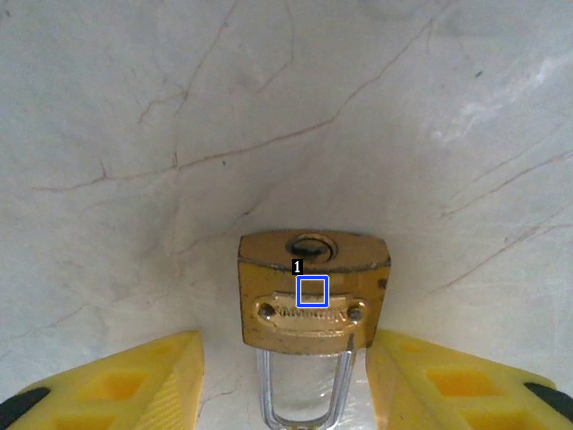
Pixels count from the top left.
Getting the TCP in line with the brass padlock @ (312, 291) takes 0.005 metres to the right and 0.029 metres up.
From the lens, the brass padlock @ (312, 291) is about 0.068 metres away.
